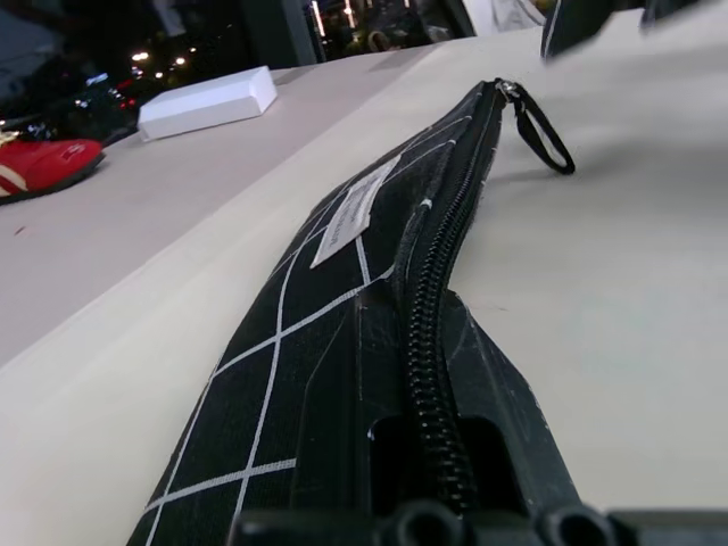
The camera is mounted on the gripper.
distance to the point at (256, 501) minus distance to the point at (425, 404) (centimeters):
3.7
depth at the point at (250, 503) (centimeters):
10.2
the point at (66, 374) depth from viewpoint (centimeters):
21.0
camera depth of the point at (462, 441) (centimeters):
6.2
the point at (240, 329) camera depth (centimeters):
17.2
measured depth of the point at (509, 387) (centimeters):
6.8
